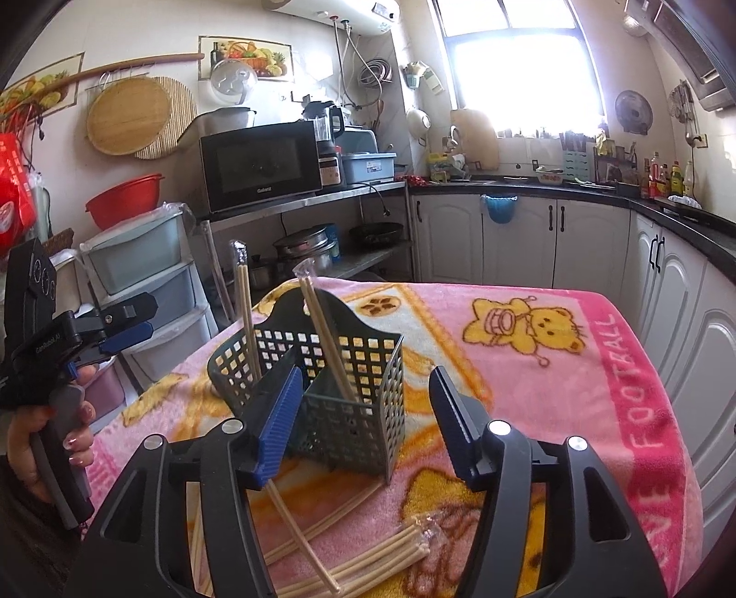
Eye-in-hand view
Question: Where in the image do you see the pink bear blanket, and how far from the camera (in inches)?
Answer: (529, 367), 13 inches

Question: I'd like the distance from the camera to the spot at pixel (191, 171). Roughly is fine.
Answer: 30 inches

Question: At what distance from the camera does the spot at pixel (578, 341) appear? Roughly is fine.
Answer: 14 inches

